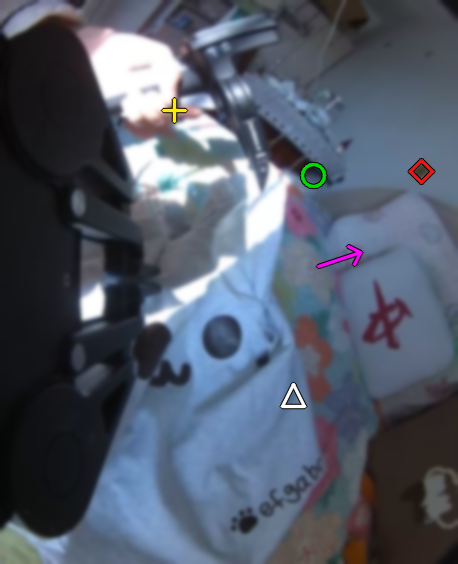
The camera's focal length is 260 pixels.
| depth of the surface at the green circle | 1312 millimetres |
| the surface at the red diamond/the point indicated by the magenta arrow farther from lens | the surface at the red diamond |
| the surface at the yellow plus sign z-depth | 224 millimetres |
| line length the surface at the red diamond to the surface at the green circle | 625 millimetres |
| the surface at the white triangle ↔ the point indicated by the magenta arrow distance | 592 millimetres |
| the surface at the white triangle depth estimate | 262 millimetres |
